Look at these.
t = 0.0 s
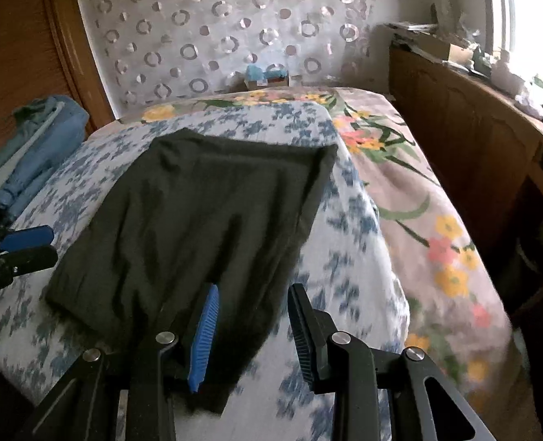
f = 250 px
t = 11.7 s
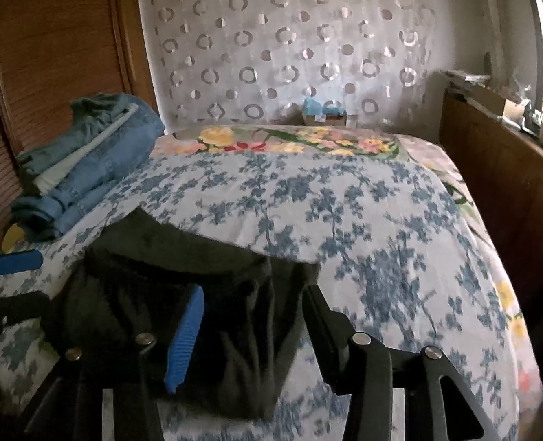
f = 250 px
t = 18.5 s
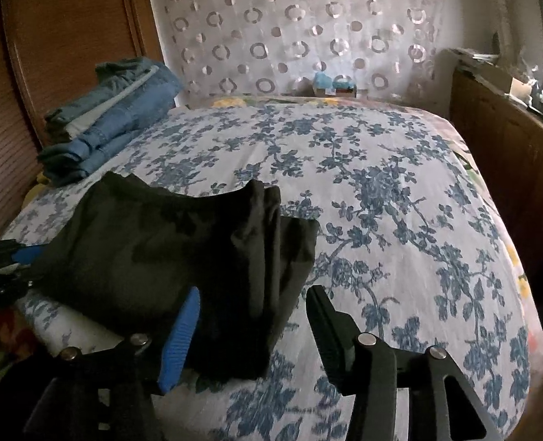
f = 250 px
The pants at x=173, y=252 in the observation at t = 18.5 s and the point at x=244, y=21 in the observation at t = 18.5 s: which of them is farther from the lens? Probably the point at x=244, y=21 in the observation at t = 18.5 s.
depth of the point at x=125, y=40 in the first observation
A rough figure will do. 136 centimetres.
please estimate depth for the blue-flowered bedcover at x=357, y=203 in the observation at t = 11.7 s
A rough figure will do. The blue-flowered bedcover at x=357, y=203 in the observation at t = 11.7 s sits about 29 centimetres away.
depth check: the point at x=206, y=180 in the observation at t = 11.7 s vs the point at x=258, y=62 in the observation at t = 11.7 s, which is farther The point at x=258, y=62 in the observation at t = 11.7 s is the more distant one.
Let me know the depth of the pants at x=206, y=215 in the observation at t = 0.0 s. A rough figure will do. Approximately 20 centimetres.
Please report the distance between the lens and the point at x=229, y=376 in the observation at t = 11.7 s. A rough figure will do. Approximately 13 centimetres.
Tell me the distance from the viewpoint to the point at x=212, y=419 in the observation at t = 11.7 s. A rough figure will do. Estimated at 12 centimetres.
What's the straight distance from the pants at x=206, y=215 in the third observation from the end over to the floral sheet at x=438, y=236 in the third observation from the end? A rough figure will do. Best guess: 51 centimetres.
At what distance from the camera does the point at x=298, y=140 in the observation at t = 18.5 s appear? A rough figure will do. Approximately 32 centimetres.
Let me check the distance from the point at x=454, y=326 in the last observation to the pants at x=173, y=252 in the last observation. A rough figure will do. 20 centimetres
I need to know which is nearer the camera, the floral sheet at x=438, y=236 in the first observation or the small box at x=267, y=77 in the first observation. The floral sheet is closer.
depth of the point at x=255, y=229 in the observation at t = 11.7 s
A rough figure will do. The camera is 27 centimetres from the point at x=255, y=229 in the observation at t = 11.7 s.
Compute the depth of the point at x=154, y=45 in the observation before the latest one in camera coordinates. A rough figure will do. Close to 154 centimetres.
